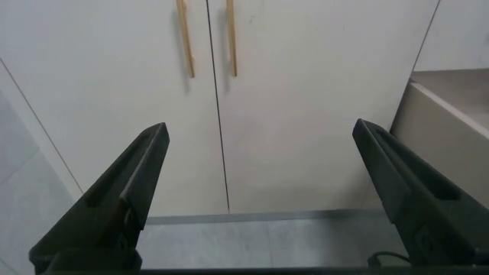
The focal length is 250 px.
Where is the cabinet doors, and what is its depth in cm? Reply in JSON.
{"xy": [306, 92], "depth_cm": 52.8}
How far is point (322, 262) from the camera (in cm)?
74.4
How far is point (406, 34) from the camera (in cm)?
46.4
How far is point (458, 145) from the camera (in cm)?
41.3
